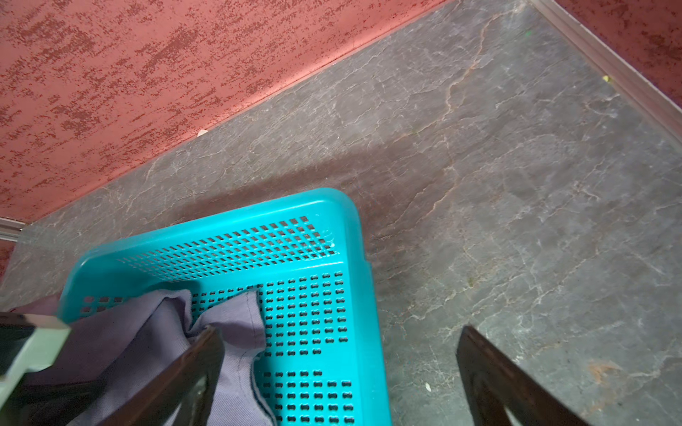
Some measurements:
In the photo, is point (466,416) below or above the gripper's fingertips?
Below
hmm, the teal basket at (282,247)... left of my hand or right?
Left
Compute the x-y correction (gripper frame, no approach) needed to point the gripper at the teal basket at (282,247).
2.4 inches to the left / 2.6 inches down
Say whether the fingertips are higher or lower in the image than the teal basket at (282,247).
Lower
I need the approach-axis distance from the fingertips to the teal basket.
6.2 inches
